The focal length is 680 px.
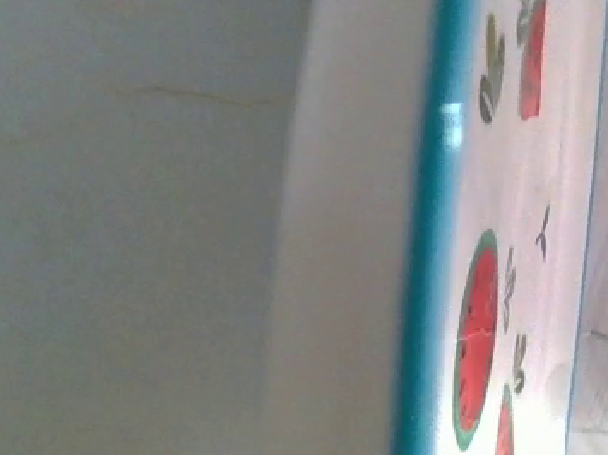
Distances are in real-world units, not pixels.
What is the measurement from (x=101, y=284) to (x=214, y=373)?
0.086 feet

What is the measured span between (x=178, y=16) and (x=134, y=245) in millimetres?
29

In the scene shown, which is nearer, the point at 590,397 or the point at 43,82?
the point at 43,82

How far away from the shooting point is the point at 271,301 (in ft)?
0.36

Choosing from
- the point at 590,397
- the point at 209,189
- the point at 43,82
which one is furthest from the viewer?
the point at 590,397

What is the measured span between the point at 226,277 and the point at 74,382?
27 millimetres

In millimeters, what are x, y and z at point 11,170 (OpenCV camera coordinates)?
(-30, -6, 74)

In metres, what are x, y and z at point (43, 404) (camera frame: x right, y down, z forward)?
(-0.031, 0.021, 0.081)

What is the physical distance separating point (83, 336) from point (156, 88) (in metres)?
0.03

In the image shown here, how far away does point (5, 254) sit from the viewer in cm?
7.4

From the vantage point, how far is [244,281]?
0.10 meters

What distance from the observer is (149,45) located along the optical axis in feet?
0.28

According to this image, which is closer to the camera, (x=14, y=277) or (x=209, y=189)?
(x=14, y=277)

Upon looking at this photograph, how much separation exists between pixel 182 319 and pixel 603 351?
1.016ft

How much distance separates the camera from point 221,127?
0.10m

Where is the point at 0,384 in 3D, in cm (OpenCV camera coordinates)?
(-3.3, 1.7, 7.6)

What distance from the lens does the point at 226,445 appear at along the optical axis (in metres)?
0.11

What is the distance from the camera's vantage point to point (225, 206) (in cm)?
10.0

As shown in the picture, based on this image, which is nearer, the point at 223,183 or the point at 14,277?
the point at 14,277

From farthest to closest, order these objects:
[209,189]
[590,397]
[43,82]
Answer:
[590,397] > [209,189] > [43,82]

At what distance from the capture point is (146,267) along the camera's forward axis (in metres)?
0.09

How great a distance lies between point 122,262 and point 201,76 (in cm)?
2.7

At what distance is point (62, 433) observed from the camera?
83 millimetres
